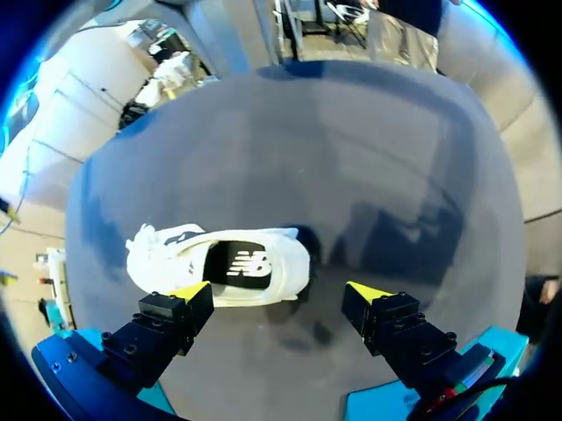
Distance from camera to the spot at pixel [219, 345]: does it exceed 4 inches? Yes
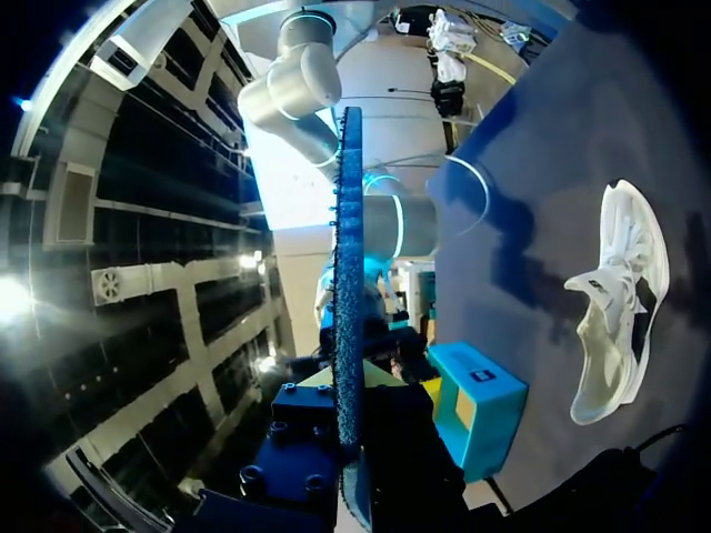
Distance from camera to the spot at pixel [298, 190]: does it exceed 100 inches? No
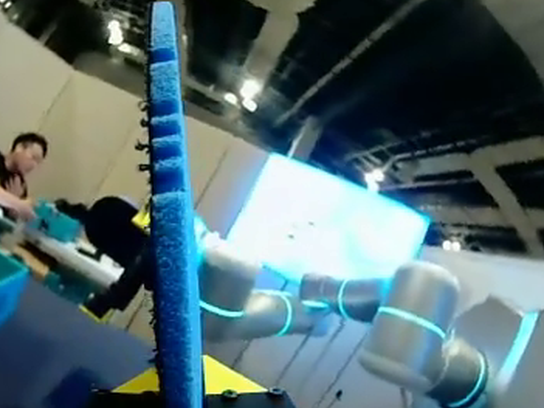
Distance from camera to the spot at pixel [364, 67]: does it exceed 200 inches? No
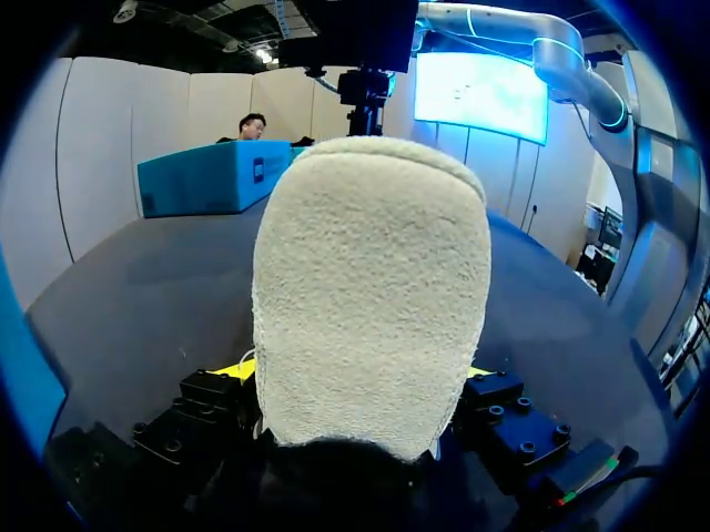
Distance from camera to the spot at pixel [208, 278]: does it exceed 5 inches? Yes
